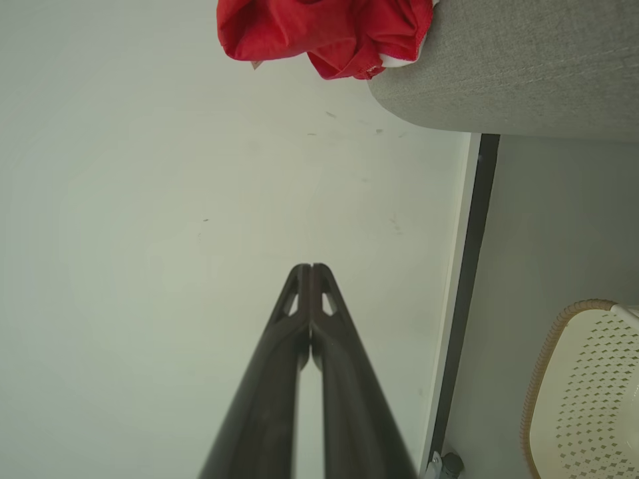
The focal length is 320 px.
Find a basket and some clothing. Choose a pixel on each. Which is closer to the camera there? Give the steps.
Basket: pixel (629, 392), depth ≈ 43.0 cm
Clothing: pixel (324, 30), depth ≈ 21.7 cm
Comparison: 21.7 < 43.0
Answer: clothing
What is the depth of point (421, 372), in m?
0.88
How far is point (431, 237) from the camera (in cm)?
70.6
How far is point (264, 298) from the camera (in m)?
0.71
